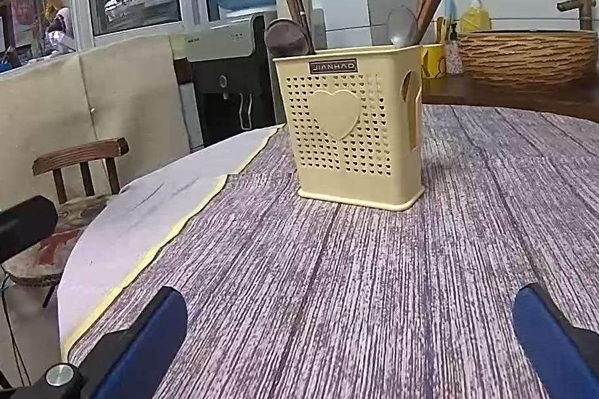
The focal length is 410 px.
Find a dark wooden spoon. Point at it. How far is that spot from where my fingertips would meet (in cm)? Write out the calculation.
Where the fingertips would meet: pixel (353, 285), depth ≈ 12.9 cm
Dark wooden spoon: pixel (286, 36), depth ≈ 38.6 cm
Forward = object depth − fingertip depth = 38.6 − 12.9 = 25.7 cm
Right of the fingertips ≈ -6.4 cm
Down from the fingertips ≈ -17.1 cm
Total distance = √(forward² + right² + down²) = √(25.7² + (-6.4)² + (-17.1)²) = 31.5 cm
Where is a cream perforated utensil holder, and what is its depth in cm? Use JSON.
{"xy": [356, 126], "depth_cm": 38.5}
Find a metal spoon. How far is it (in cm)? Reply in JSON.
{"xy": [401, 26], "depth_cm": 37.0}
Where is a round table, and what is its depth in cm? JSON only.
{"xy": [414, 275], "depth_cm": 28.9}
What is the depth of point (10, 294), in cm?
72.0
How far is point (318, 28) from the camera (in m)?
1.134
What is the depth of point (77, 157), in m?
0.813
